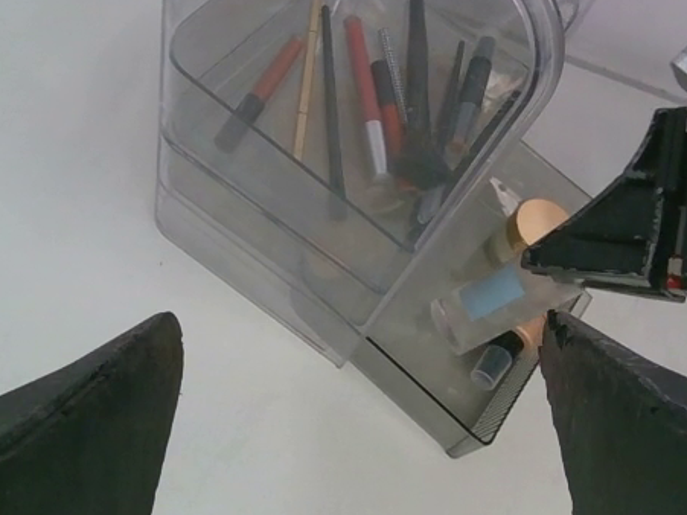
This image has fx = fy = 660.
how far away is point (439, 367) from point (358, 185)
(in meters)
0.206 m
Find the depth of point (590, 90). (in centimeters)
67.6 cm
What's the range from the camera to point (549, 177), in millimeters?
601 mm
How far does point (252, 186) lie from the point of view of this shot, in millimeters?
368 mm
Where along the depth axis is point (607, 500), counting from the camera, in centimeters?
10.8 cm
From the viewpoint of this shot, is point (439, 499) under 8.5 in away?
nope
